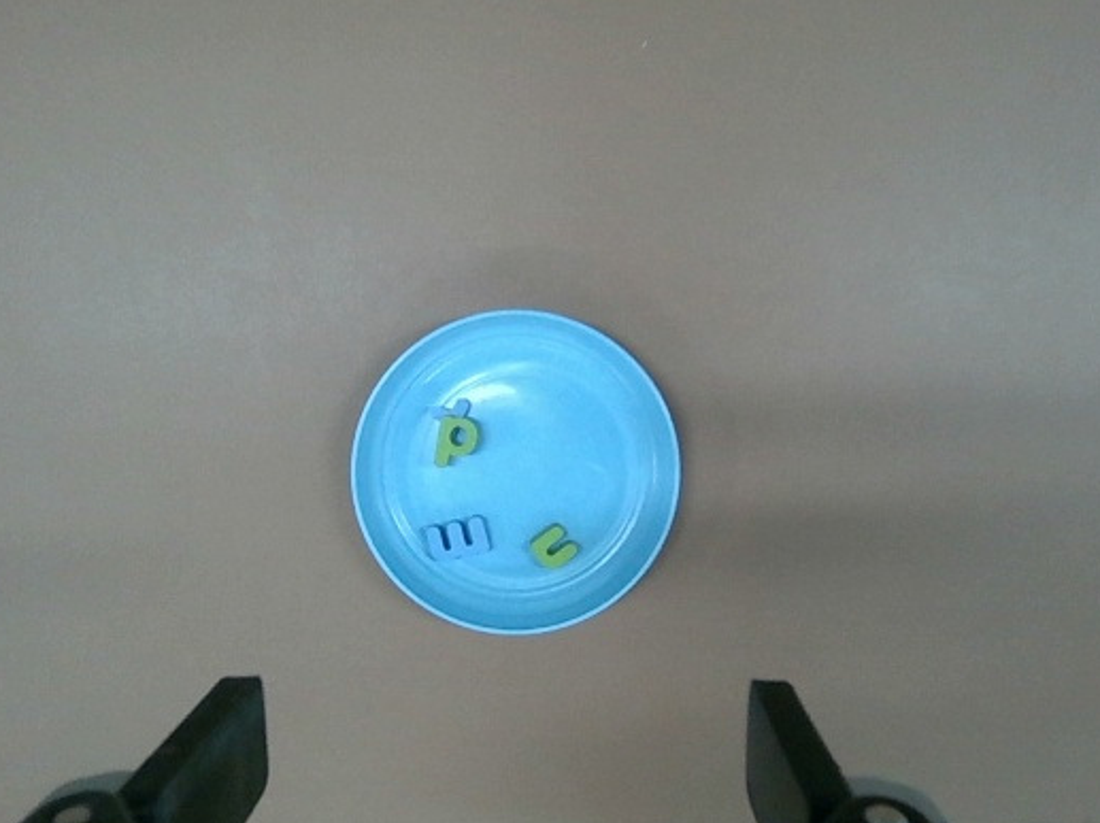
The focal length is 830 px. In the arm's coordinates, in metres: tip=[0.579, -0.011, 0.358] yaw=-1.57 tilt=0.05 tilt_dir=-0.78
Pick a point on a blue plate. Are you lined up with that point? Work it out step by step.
Blue plate: at (515, 449)
Spot straight below the gripper: (521, 485)
Gap right in the picture ≈ -0.003 m
Gap up in the picture ≈ 0.023 m
Picture right, in the arm's axes = (cos(yaw), sin(yaw)) = (cos(-1.57), sin(-1.57)) = (0.001, -1.000)
Picture up, in the arm's axes = (-sin(yaw), cos(yaw)) = (1.000, 0.001)
Move = gap right × picture right + gap up × picture up = -0.003 × (0.001, -1.000) + 0.023 × (1.000, 0.001) = (0.023, 0.003) m
New position = tip + move = (0.579, -0.011) + (0.023, 0.003) = (0.602, -0.008) m
Length of the move = √(0.023² + 0.003²) = 0.023 m
Lined up (within 0.02 m)? 0.023 ≥ 0.02, so no
